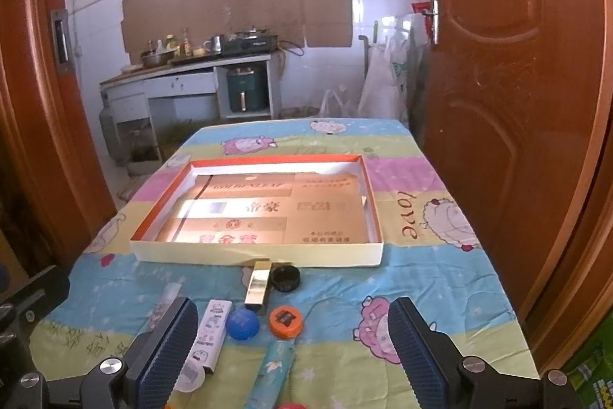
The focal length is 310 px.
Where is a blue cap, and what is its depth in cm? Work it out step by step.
Pixel: (241, 324)
Edge pixels: (225, 327), (259, 321)
Apparent span = √((259 - 225)² + (327 - 321)²) = 35 px
Real span ≈ 3.1 cm
Depth = focal length × real span / apparent span = 310 × 3.1 / 35 = 27.5 cm
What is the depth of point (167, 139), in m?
2.036
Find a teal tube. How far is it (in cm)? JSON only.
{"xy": [267, 377], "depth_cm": 22.3}
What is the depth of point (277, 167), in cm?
51.5
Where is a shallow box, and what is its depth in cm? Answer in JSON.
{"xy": [251, 253], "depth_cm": 33.3}
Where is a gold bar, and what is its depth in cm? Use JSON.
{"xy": [258, 285], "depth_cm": 30.0}
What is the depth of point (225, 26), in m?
1.905
